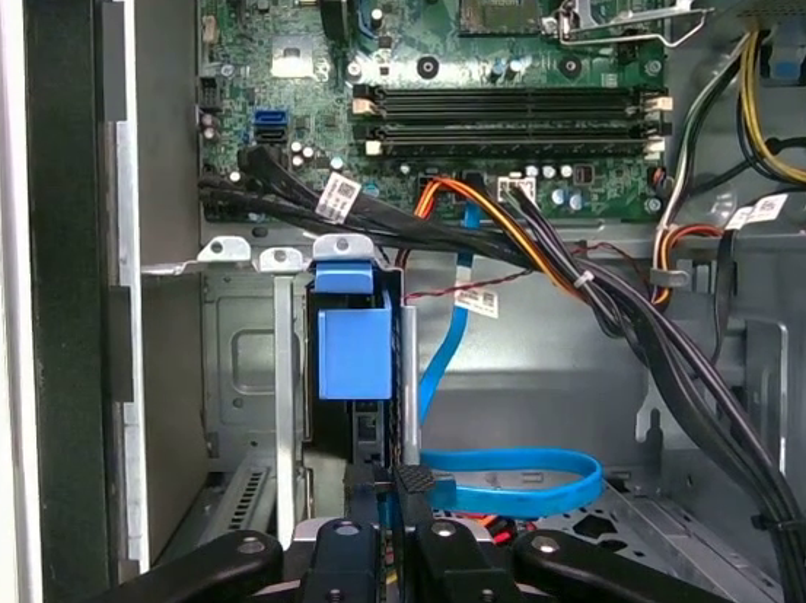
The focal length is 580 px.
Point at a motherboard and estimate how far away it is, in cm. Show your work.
Position in the image: (378, 47)
Opposite edges: (200, 67), (663, 67)
Span in pixels = 663 − 200 = 463 px
Physical span ≈ 24.3 cm
Depth = focal length × physical span / span in pixels = 580 × 24.3 / 463 = 30.4 cm
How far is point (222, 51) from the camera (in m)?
0.304
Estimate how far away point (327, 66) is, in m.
0.305
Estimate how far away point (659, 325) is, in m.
0.237
